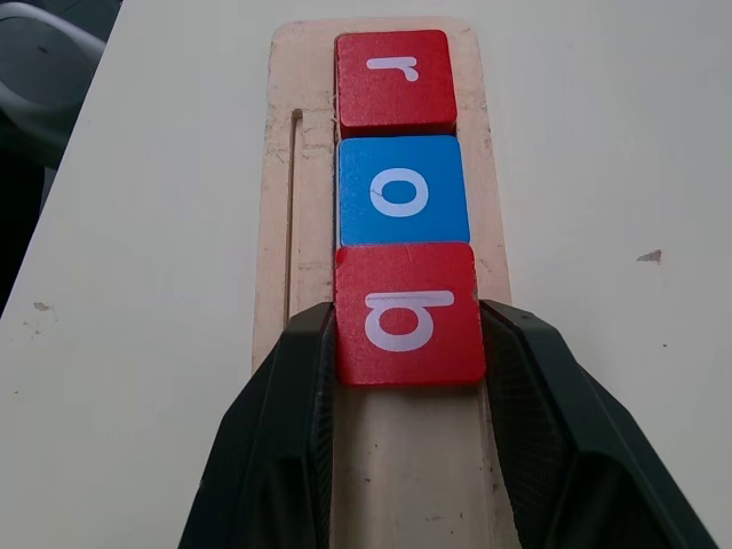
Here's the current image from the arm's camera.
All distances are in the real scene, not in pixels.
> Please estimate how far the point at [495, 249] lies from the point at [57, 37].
34.1 cm
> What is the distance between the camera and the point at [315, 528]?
6.7 cm
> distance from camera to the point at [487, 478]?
9.7 cm
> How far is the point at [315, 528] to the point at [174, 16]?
16.9 cm
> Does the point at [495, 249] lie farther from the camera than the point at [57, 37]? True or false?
false
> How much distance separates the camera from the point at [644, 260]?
12.6 cm
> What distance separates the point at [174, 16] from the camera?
15.8 cm
